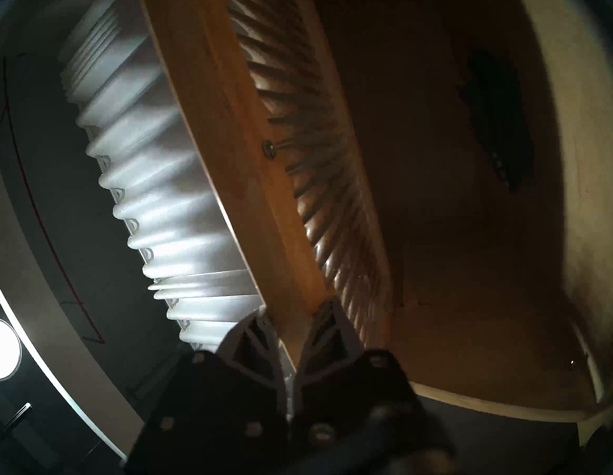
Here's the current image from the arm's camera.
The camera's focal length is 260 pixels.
depth at the socks at (497,120) (feet) = 0.6
the surface at (131,401) camera range (feet) = 10.2
viewer distance to the surface at (52,122) (feet) = 6.6
range offset the surface at (98,250) behind the surface at (121,188) (feet) = 3.5
deeper object, the surface at (440,370) vs the surface at (95,448) = surface at (95,448)
direct distance the surface at (121,188)–the socks at (497,120) (feet) = 6.4
the surface at (440,370) to the surface at (98,250) dist (feet) = 11.4
